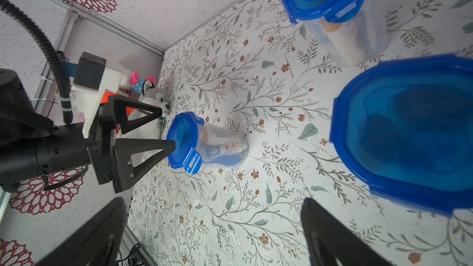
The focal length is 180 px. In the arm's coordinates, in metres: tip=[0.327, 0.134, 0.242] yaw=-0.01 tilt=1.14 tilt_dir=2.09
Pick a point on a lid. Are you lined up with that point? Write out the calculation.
Lid: at (402, 127)
Where the gripper would land, going straight down: (344, 204)
Offset right in the image ≈ 0.080 m
Offset up in the image ≈ 0.047 m
Image right, in the arm's axes = (cos(yaw), sin(yaw)) = (cos(-0.01), sin(-0.01)) = (1.000, -0.010)
Image up, in the arm's axes = (-sin(yaw), cos(yaw)) = (0.010, 1.000)
Move = offset right × image right + offset up × image up = 0.080 × (1.000, -0.010) + 0.047 × (0.010, 1.000) = (0.080, 0.046) m
New position = tip + move = (0.327, 0.134) + (0.080, 0.046) = (0.407, 0.180) m
Length of the move = √(0.080² + 0.046²) = 0.092 m
Lined up (within 0.02 m)? 0.092 ≥ 0.02, so no
